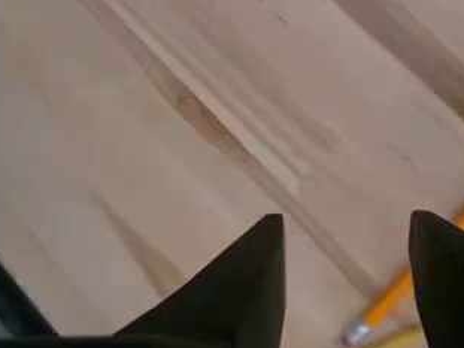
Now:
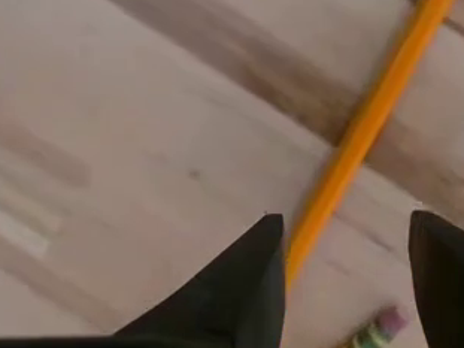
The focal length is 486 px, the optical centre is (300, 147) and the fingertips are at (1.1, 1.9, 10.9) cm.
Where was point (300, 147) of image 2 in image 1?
out of view
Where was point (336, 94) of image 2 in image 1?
out of view
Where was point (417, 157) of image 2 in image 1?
out of view
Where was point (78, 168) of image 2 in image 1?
[330, 138]
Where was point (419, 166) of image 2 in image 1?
out of view
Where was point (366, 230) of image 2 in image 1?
out of view
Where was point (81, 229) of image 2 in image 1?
[322, 178]
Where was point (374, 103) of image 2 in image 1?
out of view
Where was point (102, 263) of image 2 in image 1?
[330, 203]
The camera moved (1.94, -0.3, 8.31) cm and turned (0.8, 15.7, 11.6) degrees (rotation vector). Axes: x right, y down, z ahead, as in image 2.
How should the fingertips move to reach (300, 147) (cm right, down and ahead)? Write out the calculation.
In image 1: out of view, so can't triangulate
Estimated depth ≈ 14.0 cm
Right of the camera = (x − centre x) × depth / focal length = (300 − 300) × 14.0 / 486 = 0.0 cm
Down from the camera = (y − centre y) × depth / focal length = (147 − 147) × 14.0 / 486 = 0.0 cm
From the fingertips = (right, down, depth) − fingertips = (0.0, 0.0, 14.0) − (1.1, 1.9, 10.9) = (-1.1, -1.9, 3.1) cm
Would the fingertips close on that exact spot? no
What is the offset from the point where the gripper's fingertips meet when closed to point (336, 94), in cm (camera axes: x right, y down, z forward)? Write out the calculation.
In image 1: out of view, so can't triangulate
Estimated depth ≈ 13.6 cm
Right of the camera = (x − centre x) × depth / focal length = (336 − 300) × 13.6 / 486 = 1.0 cm
Down from the camera = (y − centre y) × depth / focal length = (94 − 147) × 13.6 / 486 = -1.5 cm
From the fingertips = (right, down, depth) − fingertips = (1.0, -1.5, 13.6) − (1.1, 1.9, 10.9) = (-0.1, -3.4, 2.7) cm
Would the fingertips close on that exact spot? no
